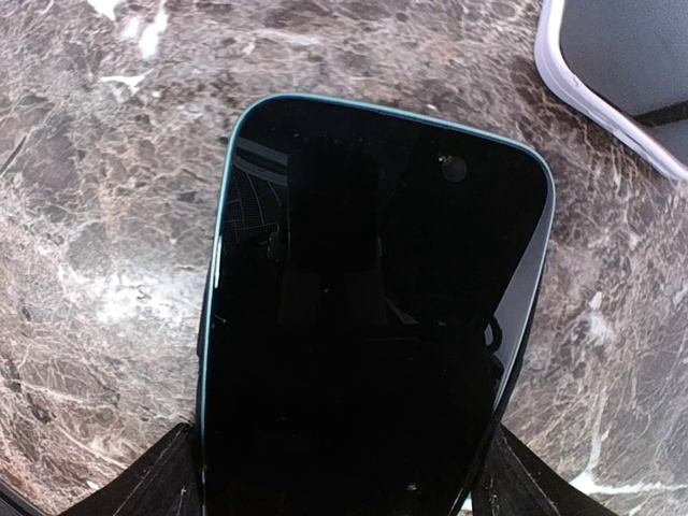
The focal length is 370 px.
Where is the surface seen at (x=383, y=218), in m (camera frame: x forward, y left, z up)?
(0.079, -0.011, 0.009)

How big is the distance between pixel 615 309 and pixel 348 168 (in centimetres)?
9.6

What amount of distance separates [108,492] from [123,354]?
0.046 meters

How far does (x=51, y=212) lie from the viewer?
0.293 ft

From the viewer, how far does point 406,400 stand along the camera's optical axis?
0.270 ft

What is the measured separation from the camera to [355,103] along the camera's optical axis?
0.076 meters

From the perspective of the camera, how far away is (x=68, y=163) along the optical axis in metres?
0.088

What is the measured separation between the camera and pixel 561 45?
2.97 inches

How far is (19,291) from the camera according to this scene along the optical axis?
91mm

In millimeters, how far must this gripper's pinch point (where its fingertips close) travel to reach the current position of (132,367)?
63

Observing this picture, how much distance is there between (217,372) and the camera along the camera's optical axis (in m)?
0.081

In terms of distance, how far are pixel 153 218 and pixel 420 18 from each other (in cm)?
9.1

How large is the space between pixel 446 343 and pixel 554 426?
0.060 m

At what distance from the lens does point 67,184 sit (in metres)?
0.089

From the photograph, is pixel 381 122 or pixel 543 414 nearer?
pixel 381 122

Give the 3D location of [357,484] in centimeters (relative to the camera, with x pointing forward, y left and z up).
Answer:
(8.4, -0.6, -5.9)

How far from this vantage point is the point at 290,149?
0.077 m

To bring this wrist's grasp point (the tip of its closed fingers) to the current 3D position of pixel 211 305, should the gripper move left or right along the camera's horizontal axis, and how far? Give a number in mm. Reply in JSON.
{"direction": "left", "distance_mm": 28}

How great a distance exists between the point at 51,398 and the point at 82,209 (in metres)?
0.068

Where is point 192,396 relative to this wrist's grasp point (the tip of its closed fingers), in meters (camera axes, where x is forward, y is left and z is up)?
(0.001, 0.041, 0.013)

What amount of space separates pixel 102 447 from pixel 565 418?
0.512 ft

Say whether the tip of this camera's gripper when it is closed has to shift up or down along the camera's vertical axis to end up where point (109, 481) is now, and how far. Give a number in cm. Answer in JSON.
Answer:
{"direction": "down", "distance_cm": 2.8}

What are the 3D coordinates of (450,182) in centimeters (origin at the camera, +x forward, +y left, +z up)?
(7.9, -2.6, 1.7)
